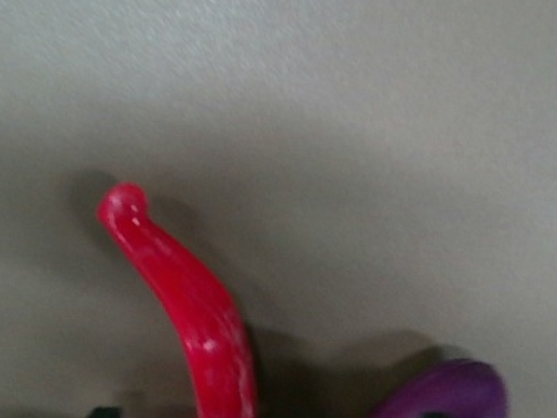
Operator: Tell me how far into the scene the surface at (541,250) sits, measured from the camera. (in metres)
Robot: The z-distance from the camera to the surface at (541,250) is 0.17 meters.
Operator: Tell me how far into the scene the surface at (342,115) sits, measured from the camera. (in metres)
Robot: The z-distance from the camera to the surface at (342,115) is 0.16 meters.
Operator: Tell me how far into the scene the chili seen at (206,324) sits, measured from the camera. (in metres)
Robot: The z-distance from the camera to the chili seen at (206,324) is 0.15 meters.
Operator: Tell me how far into the scene the surface at (176,107) sits, measured from the camera. (in metres)
Robot: The z-distance from the camera to the surface at (176,107) is 0.15 meters.
Operator: Tell me how far into the scene the surface at (251,146) sits, measured from the camera. (in metres)
Robot: The z-distance from the camera to the surface at (251,146) is 0.15 meters.
